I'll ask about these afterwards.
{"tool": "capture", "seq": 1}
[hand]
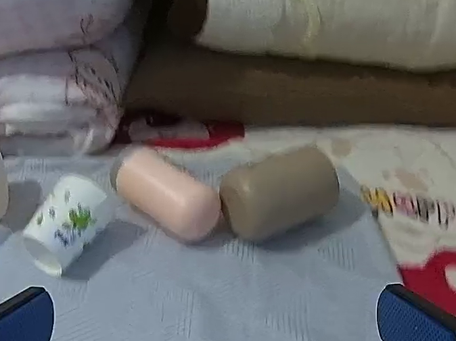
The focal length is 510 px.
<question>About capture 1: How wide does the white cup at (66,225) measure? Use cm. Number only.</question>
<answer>6.0</answer>
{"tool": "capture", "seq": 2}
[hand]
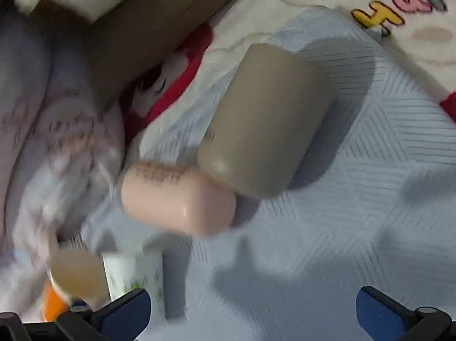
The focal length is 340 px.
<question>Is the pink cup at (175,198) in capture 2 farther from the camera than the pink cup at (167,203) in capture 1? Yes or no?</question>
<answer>no</answer>
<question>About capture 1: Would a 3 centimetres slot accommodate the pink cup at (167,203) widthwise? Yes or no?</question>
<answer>no</answer>
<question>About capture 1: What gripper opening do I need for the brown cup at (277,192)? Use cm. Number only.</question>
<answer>7.6</answer>
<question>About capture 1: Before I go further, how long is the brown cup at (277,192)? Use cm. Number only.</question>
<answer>11.9</answer>
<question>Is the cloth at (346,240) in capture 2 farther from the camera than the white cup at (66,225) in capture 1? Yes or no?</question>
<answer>no</answer>
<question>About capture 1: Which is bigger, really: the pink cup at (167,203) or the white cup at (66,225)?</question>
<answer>pink cup</answer>
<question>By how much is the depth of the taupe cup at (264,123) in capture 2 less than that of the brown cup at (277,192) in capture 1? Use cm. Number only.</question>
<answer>24.9</answer>
